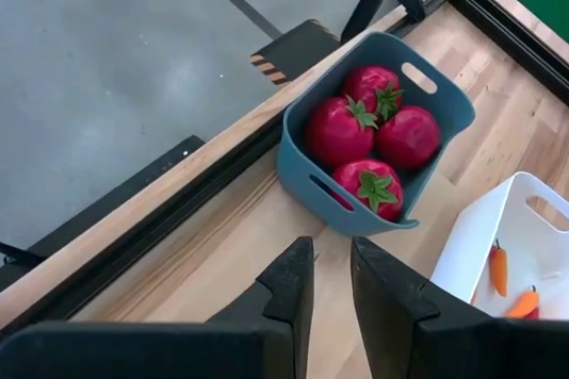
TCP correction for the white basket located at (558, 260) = Right 10.9 in, down 5.7 in.
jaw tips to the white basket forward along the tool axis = 9.5 in.
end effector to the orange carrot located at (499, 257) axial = 9.4 in.
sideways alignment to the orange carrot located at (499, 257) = Right 8.1 in.
